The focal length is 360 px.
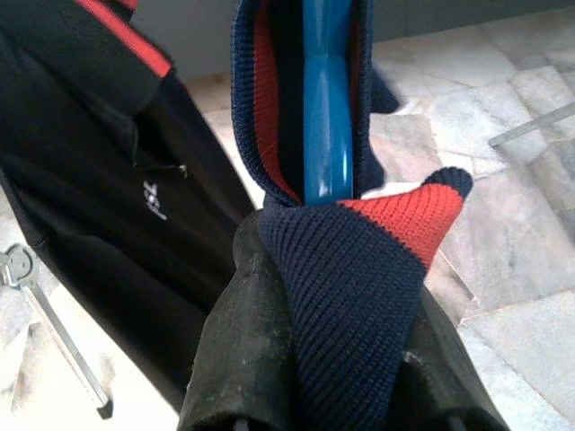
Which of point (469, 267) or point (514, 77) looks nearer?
point (469, 267)

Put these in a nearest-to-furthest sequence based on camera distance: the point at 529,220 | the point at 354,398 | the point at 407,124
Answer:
the point at 354,398 → the point at 529,220 → the point at 407,124

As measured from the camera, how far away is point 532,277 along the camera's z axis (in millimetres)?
761

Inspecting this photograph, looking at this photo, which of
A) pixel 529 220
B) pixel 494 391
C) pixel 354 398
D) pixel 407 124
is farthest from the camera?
pixel 407 124

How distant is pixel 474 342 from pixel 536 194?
0.40 metres

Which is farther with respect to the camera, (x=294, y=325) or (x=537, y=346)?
(x=537, y=346)

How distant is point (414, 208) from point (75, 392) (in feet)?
3.17

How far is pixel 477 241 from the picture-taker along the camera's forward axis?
82.2 cm

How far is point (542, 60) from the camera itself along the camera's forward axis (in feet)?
3.46

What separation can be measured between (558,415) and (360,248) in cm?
82.6

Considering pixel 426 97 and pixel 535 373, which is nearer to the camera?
pixel 535 373

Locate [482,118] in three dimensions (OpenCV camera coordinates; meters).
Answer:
(0.542, -0.266, 0.993)

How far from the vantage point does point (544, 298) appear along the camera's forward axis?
0.74 meters

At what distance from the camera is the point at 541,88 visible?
100.5 centimetres

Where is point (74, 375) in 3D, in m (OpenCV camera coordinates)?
(-0.480, 0.364, 0.816)

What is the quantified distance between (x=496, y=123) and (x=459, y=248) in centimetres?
40.1

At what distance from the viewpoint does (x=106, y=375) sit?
79.9 centimetres

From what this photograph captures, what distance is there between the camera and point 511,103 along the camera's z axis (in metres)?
1.00

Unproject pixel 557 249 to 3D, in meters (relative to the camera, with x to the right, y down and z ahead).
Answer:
(0.590, 0.074, 0.783)

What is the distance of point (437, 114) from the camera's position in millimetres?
1033

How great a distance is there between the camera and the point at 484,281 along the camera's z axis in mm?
775

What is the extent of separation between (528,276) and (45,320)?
0.97m
